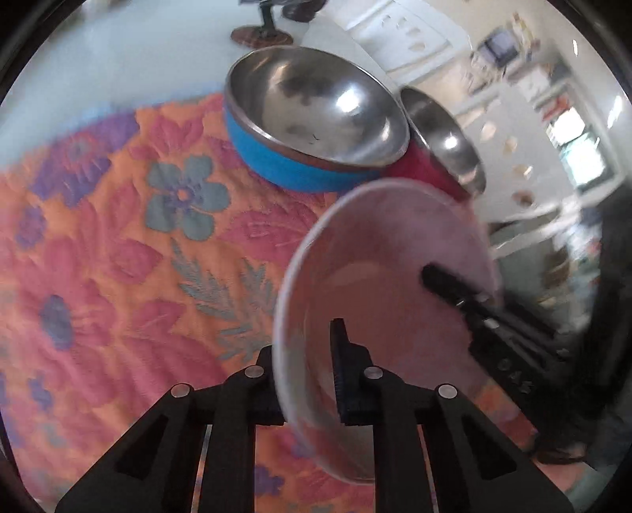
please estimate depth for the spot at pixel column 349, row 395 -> 70 millimeters
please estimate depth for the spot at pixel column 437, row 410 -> 59 millimeters
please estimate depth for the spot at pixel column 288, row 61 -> 121 millimeters
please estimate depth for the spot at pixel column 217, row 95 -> 161 millimeters
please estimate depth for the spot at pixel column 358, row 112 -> 147 millimeters
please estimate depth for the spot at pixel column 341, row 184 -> 130 millimeters
